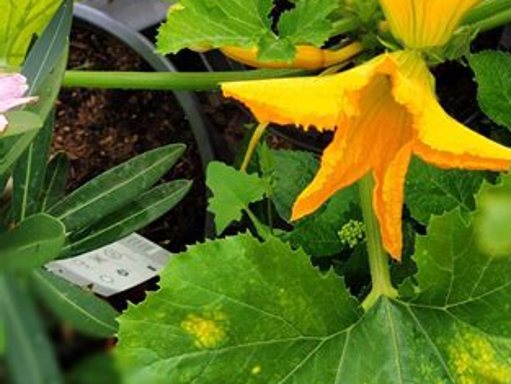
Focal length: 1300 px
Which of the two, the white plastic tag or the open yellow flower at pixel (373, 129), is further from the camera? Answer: the white plastic tag
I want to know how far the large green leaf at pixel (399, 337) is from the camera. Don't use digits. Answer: seventy-four centimetres
